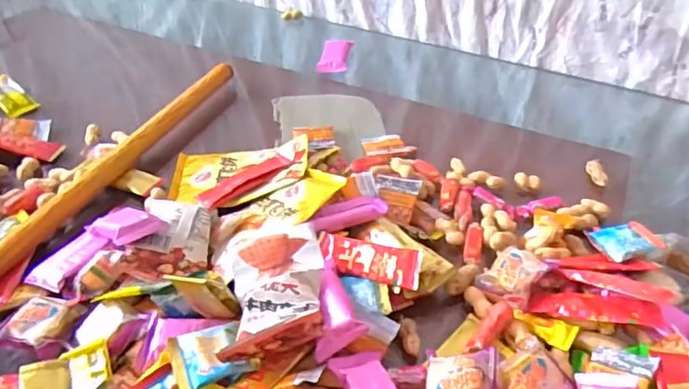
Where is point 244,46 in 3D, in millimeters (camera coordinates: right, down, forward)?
(-181, -269, 1035)

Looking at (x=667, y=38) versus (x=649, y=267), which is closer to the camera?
(x=649, y=267)

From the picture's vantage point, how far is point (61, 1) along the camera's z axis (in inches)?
44.92

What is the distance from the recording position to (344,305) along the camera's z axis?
463mm

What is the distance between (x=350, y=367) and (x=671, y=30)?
0.618 m

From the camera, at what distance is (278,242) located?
1.603ft

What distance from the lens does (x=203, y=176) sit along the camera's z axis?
626 millimetres

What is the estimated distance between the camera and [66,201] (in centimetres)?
58.2

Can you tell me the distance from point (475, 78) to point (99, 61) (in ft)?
2.647

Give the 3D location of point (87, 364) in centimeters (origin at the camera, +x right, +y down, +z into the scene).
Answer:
(-19.8, 13.2, 45.4)

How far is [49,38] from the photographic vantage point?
121.8 cm

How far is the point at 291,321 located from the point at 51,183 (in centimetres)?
35.5

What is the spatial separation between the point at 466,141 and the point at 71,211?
24.16 inches

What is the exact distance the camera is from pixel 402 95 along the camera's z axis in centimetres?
95.3

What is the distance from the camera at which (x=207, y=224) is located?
1.771 ft

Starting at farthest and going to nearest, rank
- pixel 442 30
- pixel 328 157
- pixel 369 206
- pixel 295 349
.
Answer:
pixel 442 30 > pixel 328 157 > pixel 369 206 > pixel 295 349

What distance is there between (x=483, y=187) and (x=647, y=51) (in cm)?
34.3

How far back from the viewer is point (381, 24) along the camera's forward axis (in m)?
0.896

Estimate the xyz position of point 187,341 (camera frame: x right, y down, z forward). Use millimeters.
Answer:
(-118, 111, 436)

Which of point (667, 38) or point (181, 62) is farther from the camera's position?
point (181, 62)

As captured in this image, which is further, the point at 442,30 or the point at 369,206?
the point at 442,30

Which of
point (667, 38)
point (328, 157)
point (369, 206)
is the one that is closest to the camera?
point (369, 206)

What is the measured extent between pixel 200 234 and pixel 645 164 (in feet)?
2.234
